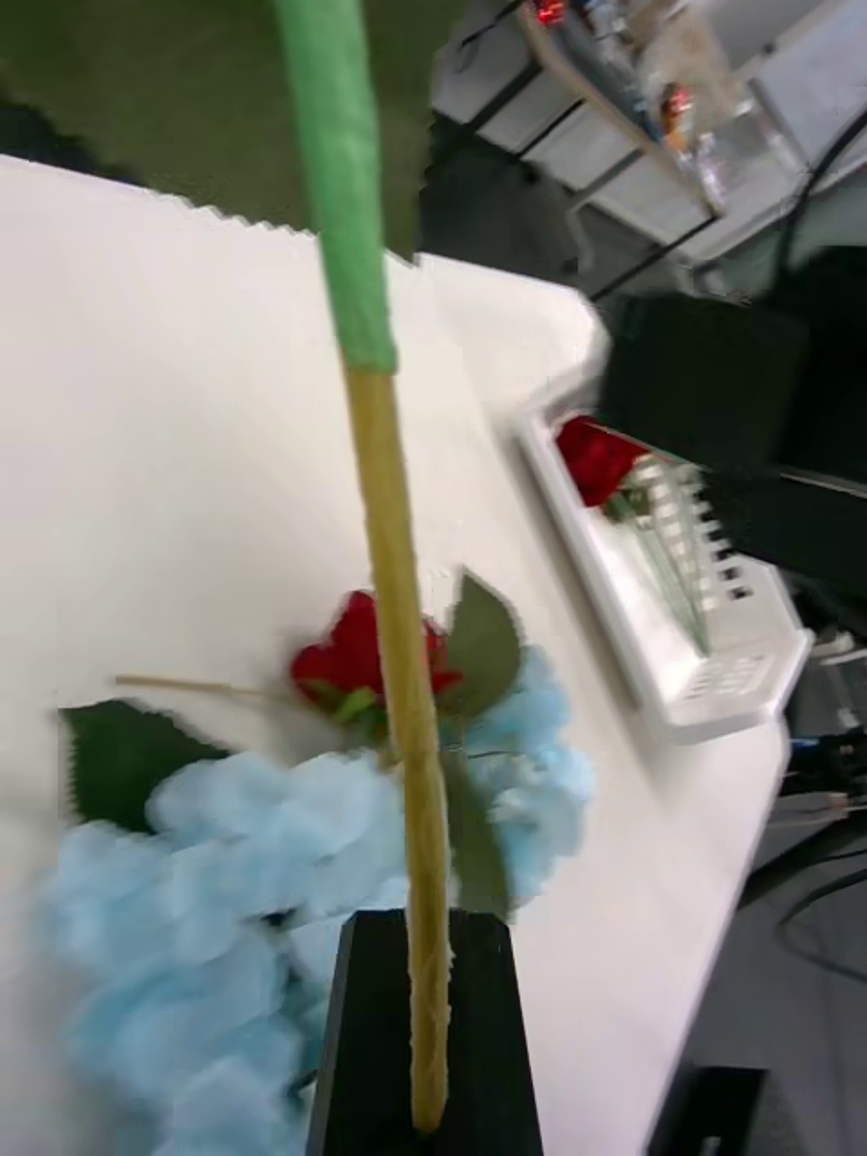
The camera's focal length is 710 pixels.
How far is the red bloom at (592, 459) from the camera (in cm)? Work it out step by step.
Physical size ≈ 7.6 cm
Opposite edges: (560, 433), (620, 481)
Size in pixels = √((620 - 560)² + (481 - 433)²) = 77 px
Distance from the camera = focal length · physical size / size in pixels = 710 · 7.6 / 77 = 70.1 cm
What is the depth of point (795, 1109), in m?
2.136
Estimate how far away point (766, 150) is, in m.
3.766
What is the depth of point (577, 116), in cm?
307.5
